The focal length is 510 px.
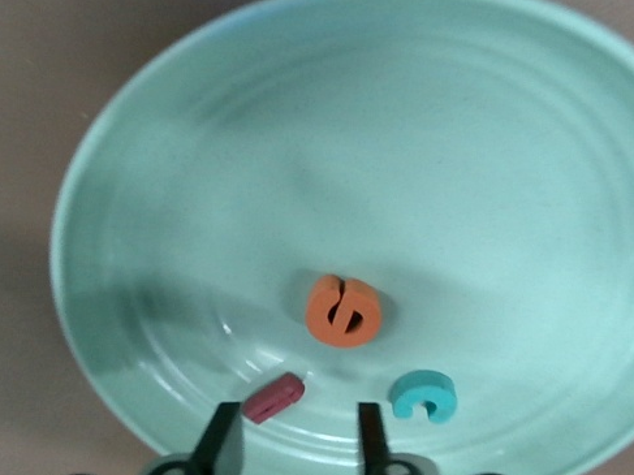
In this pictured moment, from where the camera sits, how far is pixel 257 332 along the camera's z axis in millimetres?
182

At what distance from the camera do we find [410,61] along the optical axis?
13.0 centimetres

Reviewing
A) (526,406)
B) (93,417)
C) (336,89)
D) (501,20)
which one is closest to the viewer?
(501,20)

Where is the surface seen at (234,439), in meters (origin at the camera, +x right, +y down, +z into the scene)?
(-0.025, 0.061, 0.153)

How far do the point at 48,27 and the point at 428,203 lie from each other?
0.118 meters

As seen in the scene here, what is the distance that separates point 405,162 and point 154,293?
0.092 m

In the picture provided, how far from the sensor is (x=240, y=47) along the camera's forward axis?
0.397 feet

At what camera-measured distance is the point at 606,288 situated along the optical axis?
0.529 ft

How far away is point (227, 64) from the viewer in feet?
0.409

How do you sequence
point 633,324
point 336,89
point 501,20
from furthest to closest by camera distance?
1. point 633,324
2. point 336,89
3. point 501,20

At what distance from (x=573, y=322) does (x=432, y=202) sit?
0.068 metres

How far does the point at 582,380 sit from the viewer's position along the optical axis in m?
0.176

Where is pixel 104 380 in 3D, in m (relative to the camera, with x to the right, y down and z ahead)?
(-0.070, 0.048, 0.168)

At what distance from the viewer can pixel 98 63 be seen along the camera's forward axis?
143mm

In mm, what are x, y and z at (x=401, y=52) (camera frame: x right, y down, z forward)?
(22, -47, 129)

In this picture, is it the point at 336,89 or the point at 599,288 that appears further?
the point at 599,288

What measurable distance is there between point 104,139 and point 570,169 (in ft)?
0.420

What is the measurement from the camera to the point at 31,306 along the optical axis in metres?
0.189

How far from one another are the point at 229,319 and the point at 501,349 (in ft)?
0.322

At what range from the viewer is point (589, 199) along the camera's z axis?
0.486 ft

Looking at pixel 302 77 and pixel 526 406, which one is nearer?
pixel 302 77

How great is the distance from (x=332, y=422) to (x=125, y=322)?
0.090 metres

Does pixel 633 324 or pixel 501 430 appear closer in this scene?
pixel 633 324
